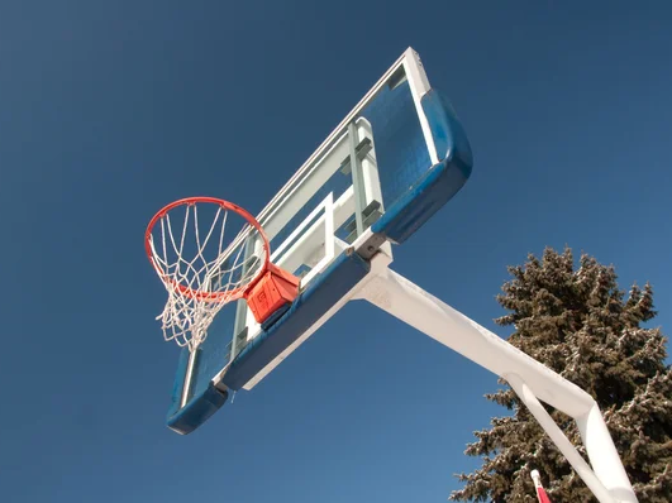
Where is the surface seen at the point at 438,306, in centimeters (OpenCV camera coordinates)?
(82, 44, 421)

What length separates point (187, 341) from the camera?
4358 millimetres

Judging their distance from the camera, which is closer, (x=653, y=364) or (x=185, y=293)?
(x=185, y=293)

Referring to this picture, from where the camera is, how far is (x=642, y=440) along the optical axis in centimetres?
765

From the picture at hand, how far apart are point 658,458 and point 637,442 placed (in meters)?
0.54

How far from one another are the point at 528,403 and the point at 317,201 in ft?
8.36

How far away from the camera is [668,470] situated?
7497 millimetres

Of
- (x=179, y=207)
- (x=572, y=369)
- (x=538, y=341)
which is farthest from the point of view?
(x=538, y=341)

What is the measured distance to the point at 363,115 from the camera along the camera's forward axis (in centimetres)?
461

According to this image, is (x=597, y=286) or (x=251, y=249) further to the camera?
(x=597, y=286)

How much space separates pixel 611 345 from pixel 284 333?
742cm

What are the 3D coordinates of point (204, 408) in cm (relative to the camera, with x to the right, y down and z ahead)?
(-112, 134, 446)

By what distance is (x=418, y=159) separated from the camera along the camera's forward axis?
3.42 meters

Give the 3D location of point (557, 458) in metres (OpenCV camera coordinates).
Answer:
(3.58, 3.35, 8.44)

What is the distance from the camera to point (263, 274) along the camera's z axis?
13.2ft

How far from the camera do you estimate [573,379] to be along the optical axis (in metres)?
8.48

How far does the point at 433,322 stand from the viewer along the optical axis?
418 centimetres

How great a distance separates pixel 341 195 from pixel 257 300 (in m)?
1.08

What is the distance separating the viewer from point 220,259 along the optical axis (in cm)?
482

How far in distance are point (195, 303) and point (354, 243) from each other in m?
1.72

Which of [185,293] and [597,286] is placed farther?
[597,286]

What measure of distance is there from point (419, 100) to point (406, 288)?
1.40 m

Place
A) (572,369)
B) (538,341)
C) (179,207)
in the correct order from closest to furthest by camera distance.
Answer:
(179,207) → (572,369) → (538,341)
